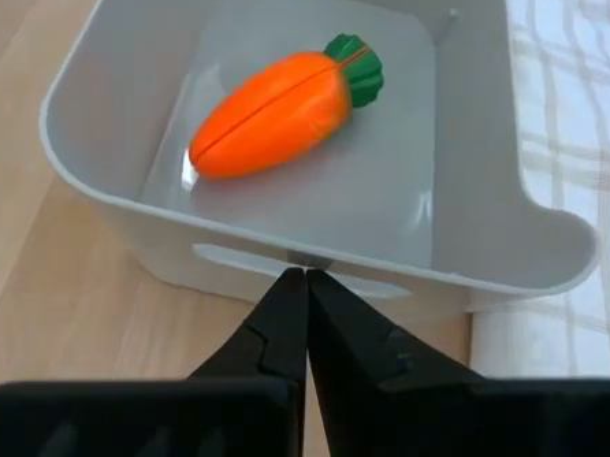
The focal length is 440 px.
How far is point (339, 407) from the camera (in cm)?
7.7
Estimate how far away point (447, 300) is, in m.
0.112
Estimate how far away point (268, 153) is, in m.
0.170
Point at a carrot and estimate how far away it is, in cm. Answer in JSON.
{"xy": [282, 101], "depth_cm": 16.9}
